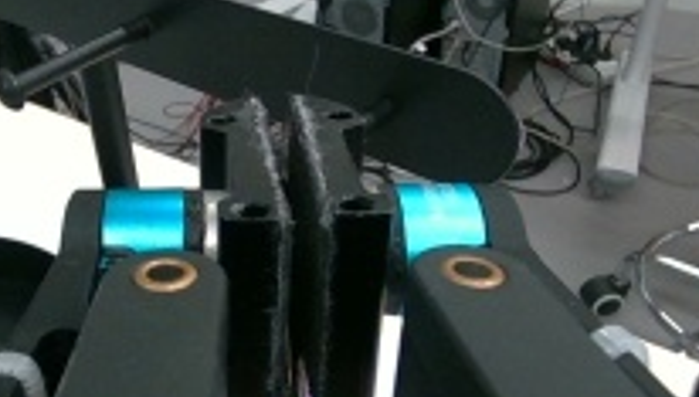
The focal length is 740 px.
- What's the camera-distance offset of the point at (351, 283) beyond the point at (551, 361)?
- The point at (351, 283) sits 2.4 cm further back.
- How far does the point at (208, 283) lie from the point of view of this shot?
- Around 7.3 cm.
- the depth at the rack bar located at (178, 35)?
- Its depth is about 16.8 cm.
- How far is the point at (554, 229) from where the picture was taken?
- I'd say 140.2 cm.
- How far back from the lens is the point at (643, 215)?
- I'd estimate 142.9 cm.
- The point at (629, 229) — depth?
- Roughly 140.1 cm from the viewpoint.
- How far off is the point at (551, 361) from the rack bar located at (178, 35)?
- Around 12.7 cm.
